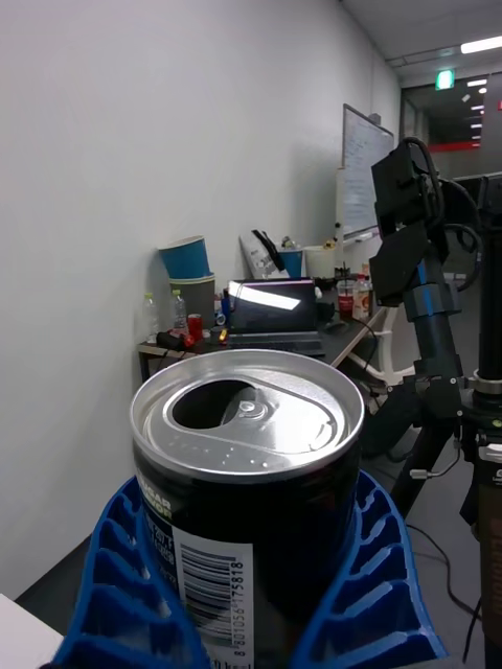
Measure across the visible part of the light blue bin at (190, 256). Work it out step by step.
Physical size: about 17.7 cm
Opposite edges: (164, 264), (206, 255)
Apparent size = sqrt((206 - 164)^2 + (264 - 255)^2) = 43 px
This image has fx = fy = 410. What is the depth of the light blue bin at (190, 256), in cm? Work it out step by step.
Distance from the camera = focal length * physical size / apparent size = 410 * 17.7 / 43 = 168.8 cm
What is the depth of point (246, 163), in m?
2.264
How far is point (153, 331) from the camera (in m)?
1.737
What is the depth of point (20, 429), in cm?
125.9
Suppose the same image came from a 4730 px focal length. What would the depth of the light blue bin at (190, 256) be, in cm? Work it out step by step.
Distance from the camera = focal length * physical size / apparent size = 4730 * 17.7 / 43 = 1947.0 cm
